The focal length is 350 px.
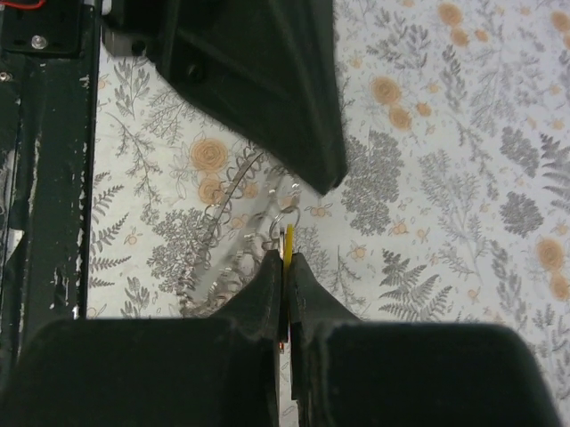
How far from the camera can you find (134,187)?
0.347 m

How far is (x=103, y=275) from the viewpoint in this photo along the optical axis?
321 millimetres

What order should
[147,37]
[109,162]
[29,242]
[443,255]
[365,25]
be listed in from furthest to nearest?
[365,25]
[443,255]
[109,162]
[29,242]
[147,37]

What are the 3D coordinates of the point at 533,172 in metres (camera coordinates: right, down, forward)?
(0.323, -0.060, 0.455)

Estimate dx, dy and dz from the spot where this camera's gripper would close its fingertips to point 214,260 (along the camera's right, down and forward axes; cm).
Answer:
(-7.3, 2.4, 19.8)

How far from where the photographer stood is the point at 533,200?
443mm

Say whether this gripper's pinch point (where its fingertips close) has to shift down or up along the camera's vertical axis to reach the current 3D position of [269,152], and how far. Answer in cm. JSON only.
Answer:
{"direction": "up", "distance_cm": 4.4}

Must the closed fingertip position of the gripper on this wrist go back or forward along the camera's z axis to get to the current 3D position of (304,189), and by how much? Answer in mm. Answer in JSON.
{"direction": "forward", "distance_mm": 234}

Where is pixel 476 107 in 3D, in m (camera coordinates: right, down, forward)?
(0.252, -0.148, 0.463)

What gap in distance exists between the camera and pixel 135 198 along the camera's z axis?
13.58 inches

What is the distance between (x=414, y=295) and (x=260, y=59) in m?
0.326

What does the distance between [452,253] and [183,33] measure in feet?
1.222

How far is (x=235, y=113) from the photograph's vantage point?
14.0cm

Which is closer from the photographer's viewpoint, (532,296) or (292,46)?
(292,46)

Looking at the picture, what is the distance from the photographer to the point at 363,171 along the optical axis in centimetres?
40.4

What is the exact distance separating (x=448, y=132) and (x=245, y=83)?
1.264 feet

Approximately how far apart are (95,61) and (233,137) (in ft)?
0.559

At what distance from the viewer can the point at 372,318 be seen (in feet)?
1.187

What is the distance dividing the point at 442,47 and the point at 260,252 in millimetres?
382

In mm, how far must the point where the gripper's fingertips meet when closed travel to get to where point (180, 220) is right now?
226

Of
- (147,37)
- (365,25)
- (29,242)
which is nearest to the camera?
(147,37)

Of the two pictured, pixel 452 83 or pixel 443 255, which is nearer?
pixel 443 255

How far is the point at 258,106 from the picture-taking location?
132 millimetres

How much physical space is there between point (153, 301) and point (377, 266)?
230mm

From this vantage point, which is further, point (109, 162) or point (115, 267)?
point (109, 162)

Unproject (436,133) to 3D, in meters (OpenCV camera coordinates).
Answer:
(0.188, -0.106, 0.438)

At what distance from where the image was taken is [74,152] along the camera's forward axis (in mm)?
343
